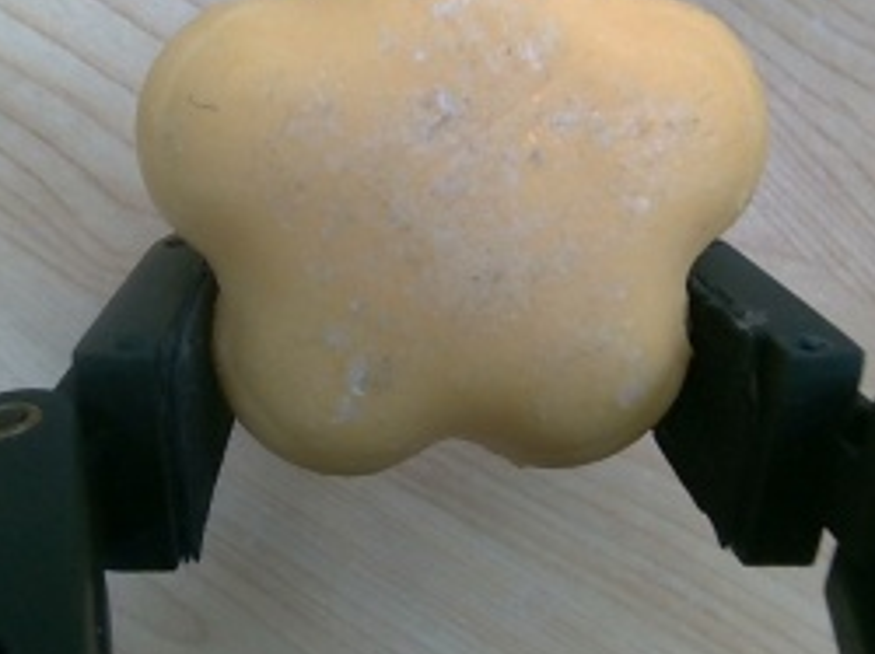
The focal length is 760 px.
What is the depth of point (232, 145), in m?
0.063
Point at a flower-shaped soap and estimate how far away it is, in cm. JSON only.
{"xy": [456, 131], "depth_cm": 6.4}
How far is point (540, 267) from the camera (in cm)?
6.6
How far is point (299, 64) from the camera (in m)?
0.063
